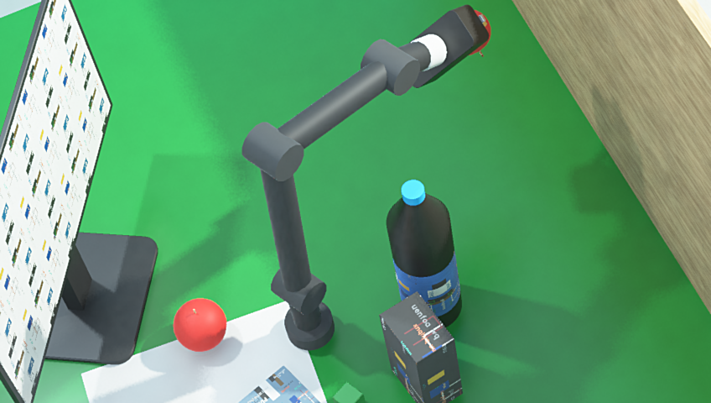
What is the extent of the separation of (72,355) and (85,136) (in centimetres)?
32.6

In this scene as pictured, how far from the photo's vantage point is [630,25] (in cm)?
236.8

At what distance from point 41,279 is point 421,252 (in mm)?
528

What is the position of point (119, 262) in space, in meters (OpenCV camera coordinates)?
(-0.361, 0.093, 2.712)

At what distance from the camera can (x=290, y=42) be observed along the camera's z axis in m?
2.918

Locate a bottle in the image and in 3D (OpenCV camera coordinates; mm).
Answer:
[425,251], at (95, 68, 2408)

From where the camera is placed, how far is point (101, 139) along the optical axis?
8.772ft

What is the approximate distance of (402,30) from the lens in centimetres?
290.3

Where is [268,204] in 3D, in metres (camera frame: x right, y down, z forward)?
(-0.114, 0.004, 2.329)

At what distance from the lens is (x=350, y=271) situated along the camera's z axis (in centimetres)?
266.6

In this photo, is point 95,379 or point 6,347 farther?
point 95,379

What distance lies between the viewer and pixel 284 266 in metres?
2.439

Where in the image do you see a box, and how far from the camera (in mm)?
(421, 351), 2392 mm

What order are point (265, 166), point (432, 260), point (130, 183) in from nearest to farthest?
point (265, 166)
point (432, 260)
point (130, 183)

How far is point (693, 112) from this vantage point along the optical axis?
226.7cm

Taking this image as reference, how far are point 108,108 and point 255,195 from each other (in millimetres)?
263

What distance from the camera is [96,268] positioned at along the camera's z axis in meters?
2.712

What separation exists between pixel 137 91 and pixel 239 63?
17.2 centimetres

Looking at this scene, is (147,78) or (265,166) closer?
(265,166)
